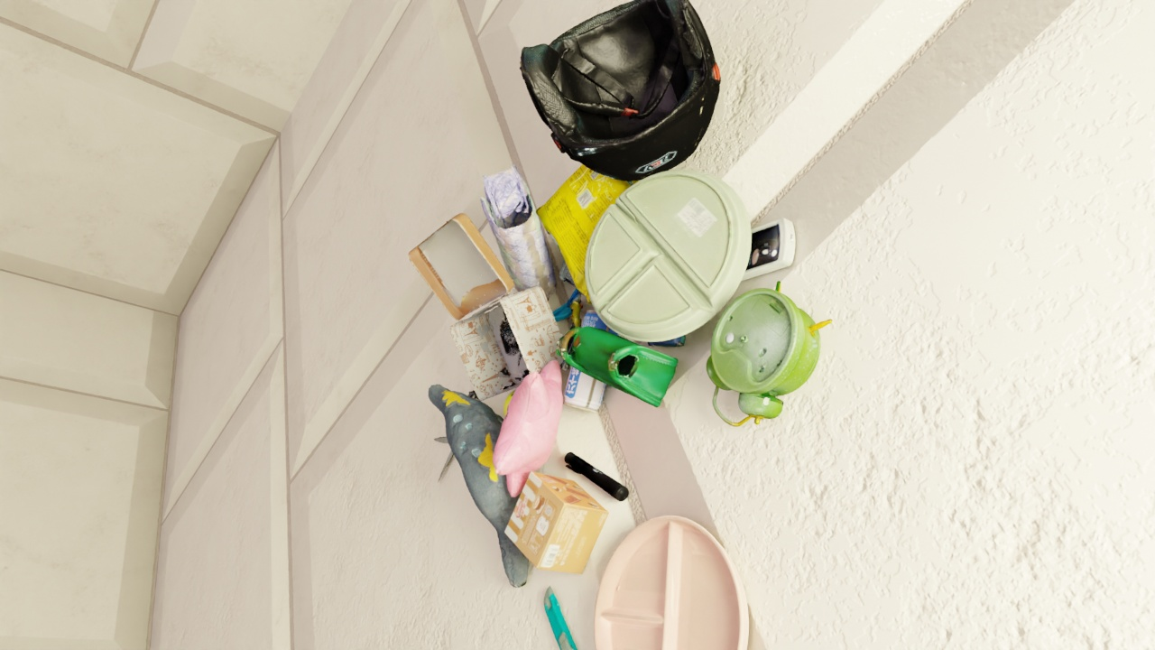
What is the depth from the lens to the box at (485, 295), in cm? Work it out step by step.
Edge pixels: (445, 223), (519, 382)
True size parallel to the image plane ~ 26.1 cm
Apparent size = sqrt((519 - 445)**2 + (382 - 223)**2) = 175 px
Focal length ~ 830 px
Depth = focal length * true size / apparent size = 830 * 26.1 / 175 = 123.8 cm
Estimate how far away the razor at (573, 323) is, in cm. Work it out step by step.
Edge pixels: (572, 292), (569, 367)
True size parallel to the image plane ~ 10.7 cm
Apparent size = sqrt((572 - 569)**2 + (367 - 292)**2) = 75 px
Depth = focal length * true size / apparent size = 830 * 10.7 / 75 = 118.4 cm
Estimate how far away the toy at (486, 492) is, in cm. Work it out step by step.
Edge pixels: (473, 397), (510, 584)
True size parallel to the image plane ~ 27.9 cm
Apparent size = sqrt((510 - 473)**2 + (584 - 397)**2) = 191 px
Depth = focal length * true size / apparent size = 830 * 27.9 / 191 = 121.2 cm
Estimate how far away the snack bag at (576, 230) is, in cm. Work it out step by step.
Edge pixels: (627, 182), (583, 295)
True size parallel to the image plane ~ 17.3 cm
Apparent size = sqrt((627 - 583)**2 + (295 - 182)**2) = 121 px
Depth = focal length * true size / apparent size = 830 * 17.3 / 121 = 118.7 cm
